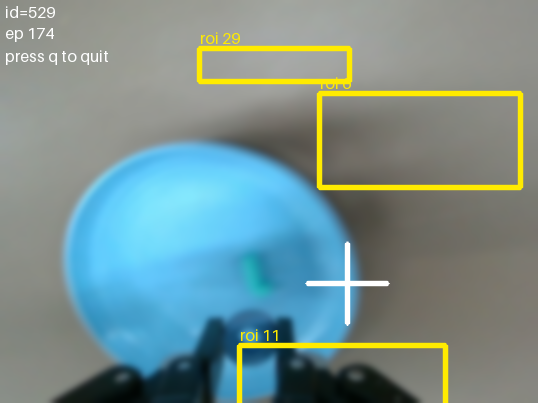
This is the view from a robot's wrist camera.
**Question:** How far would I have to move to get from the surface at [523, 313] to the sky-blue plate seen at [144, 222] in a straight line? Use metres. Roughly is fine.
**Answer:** ~0.28 m

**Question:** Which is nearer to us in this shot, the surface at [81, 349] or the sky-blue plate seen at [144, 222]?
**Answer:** the sky-blue plate seen at [144, 222]

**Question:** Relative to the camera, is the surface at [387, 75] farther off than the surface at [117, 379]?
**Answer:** yes

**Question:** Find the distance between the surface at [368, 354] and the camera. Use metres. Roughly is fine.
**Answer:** ~0.26 m

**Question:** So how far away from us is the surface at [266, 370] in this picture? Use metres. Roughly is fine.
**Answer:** ~0.26 m

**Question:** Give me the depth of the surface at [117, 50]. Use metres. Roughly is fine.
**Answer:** ~0.21 m

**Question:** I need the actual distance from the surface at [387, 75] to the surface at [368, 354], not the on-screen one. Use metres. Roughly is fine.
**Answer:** ~0.20 m

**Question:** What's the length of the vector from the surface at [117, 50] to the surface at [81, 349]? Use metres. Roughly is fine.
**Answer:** ~0.24 m

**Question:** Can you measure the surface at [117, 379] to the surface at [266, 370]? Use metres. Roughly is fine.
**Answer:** ~0.17 m

